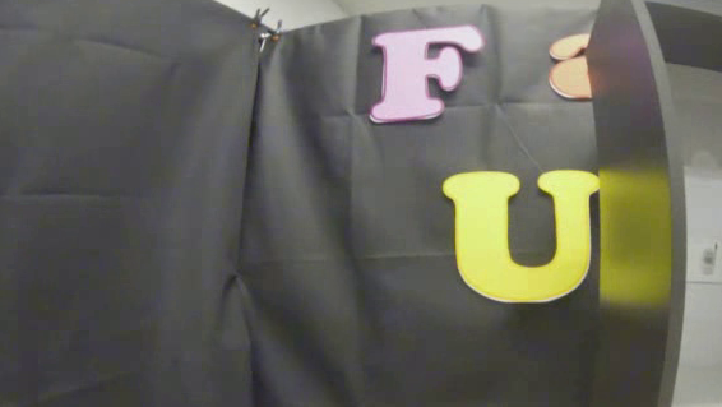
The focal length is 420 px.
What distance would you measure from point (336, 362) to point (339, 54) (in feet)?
3.007

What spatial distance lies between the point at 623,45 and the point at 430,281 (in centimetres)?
65.2

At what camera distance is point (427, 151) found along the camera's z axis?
93.7cm

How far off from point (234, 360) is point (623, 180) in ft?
2.875

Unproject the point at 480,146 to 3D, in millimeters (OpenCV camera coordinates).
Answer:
(260, -156, 892)

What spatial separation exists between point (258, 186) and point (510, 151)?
609 millimetres

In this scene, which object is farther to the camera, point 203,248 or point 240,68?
point 240,68

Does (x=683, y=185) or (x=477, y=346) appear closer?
(x=683, y=185)

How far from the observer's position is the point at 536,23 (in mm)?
928

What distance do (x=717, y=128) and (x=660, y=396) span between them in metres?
0.580

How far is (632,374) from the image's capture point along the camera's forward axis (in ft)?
1.145

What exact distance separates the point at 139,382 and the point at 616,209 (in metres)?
0.908

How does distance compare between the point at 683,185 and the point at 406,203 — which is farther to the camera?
the point at 406,203

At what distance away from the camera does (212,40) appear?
1037 mm

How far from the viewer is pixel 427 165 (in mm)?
928

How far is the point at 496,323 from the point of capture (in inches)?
30.53

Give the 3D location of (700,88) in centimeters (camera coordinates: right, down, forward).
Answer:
(58.6, -30.1, 53.8)

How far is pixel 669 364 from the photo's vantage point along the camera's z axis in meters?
0.259

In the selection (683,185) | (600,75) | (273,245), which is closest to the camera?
(683,185)

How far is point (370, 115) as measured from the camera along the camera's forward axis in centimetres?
101.7

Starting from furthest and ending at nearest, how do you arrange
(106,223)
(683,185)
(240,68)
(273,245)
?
1. (240,68)
2. (273,245)
3. (106,223)
4. (683,185)

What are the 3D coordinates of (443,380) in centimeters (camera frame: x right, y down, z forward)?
(17.2, 43.4, 79.1)

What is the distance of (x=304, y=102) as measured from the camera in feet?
3.541
